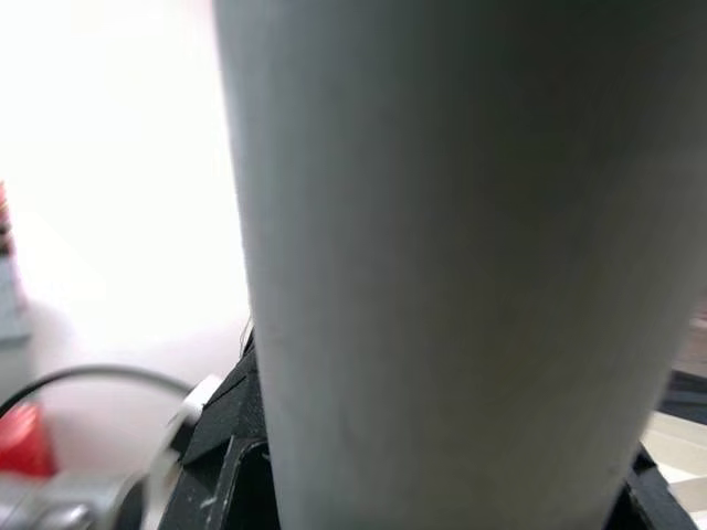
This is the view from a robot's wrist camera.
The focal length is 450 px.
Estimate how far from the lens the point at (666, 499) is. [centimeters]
6.2 cm.
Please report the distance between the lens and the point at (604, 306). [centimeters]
4.1 cm.
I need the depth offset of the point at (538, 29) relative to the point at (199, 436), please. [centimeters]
-3.3 cm.
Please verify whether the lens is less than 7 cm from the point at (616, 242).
Yes.
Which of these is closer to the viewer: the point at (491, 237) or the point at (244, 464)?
The point at (491, 237).
